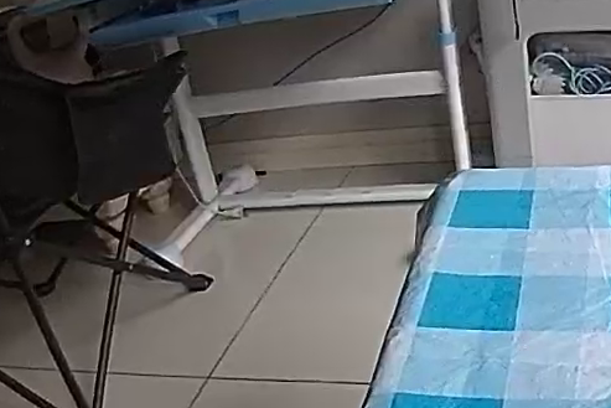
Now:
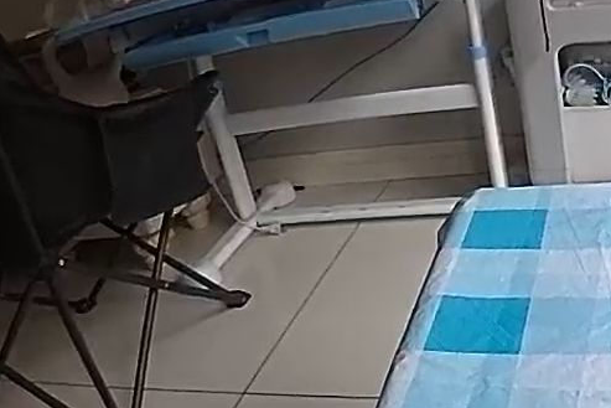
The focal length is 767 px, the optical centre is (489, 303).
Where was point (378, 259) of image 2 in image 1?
[343, 244]
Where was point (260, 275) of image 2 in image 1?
[222, 260]
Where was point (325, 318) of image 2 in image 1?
[289, 302]
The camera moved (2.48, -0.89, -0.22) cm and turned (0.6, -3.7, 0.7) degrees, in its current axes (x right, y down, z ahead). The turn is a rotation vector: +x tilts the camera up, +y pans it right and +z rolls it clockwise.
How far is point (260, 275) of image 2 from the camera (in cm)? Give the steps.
Match in image 1: (222, 260)
Lens distortion: too large to triangulate
Depth: about 146.9 cm
